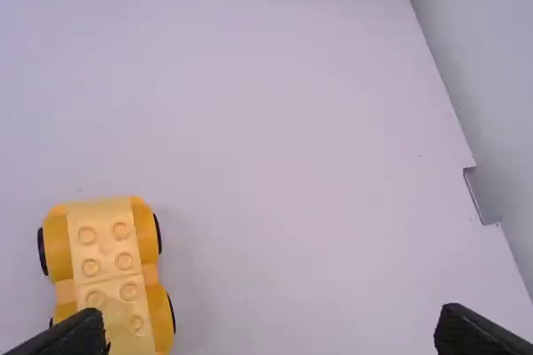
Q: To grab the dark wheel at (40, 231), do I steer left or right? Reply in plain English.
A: Left.
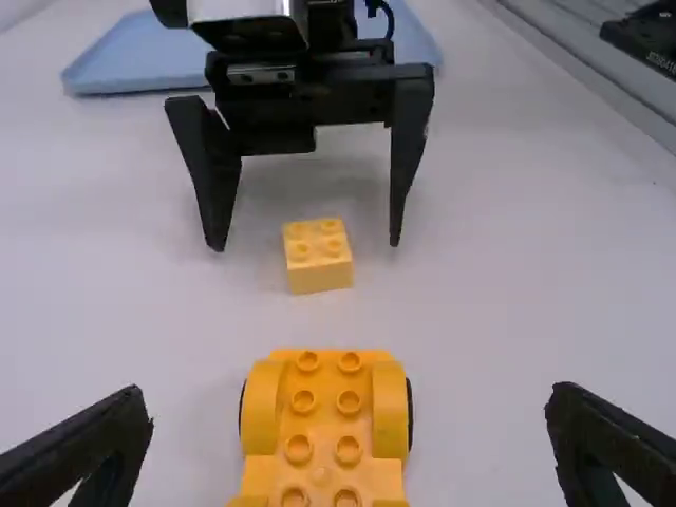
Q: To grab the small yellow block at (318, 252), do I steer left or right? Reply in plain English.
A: Left.
